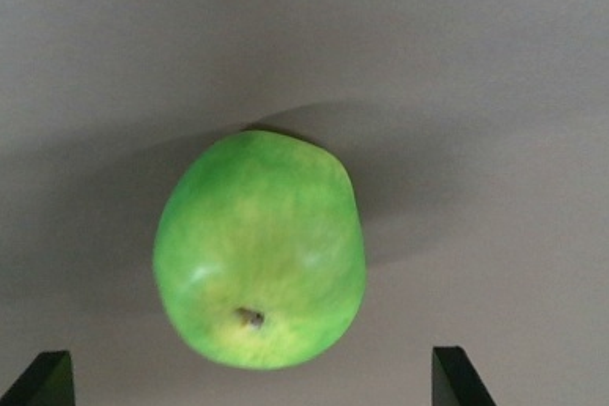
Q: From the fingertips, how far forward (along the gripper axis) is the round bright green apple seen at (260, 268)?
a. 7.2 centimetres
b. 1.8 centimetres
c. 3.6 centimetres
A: c.
